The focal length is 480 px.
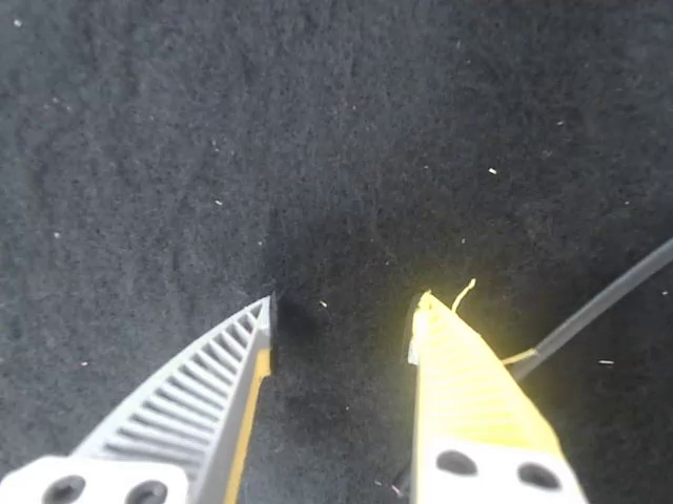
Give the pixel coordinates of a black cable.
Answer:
(598, 305)

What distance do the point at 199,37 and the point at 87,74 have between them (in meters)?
0.03

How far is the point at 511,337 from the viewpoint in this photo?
12.3 cm

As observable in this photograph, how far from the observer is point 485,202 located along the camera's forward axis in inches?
4.62

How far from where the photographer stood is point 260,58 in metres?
0.11

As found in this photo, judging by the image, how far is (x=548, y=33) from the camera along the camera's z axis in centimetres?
11.1

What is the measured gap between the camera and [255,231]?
0.394 feet

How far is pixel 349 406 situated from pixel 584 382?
2.40 inches

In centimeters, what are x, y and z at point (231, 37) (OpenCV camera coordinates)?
(-2.2, -4.9, 11.3)

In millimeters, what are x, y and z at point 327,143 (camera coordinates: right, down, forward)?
(1, -25, 116)

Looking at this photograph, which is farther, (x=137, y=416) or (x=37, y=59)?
(x=37, y=59)

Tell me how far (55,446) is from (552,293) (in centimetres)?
13.9

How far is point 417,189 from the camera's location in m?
0.12

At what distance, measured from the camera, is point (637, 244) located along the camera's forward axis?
118mm

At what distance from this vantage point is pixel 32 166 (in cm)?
11.9

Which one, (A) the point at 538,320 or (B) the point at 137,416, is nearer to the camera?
(B) the point at 137,416

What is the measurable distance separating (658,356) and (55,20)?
0.17 meters

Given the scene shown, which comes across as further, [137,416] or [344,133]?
[344,133]
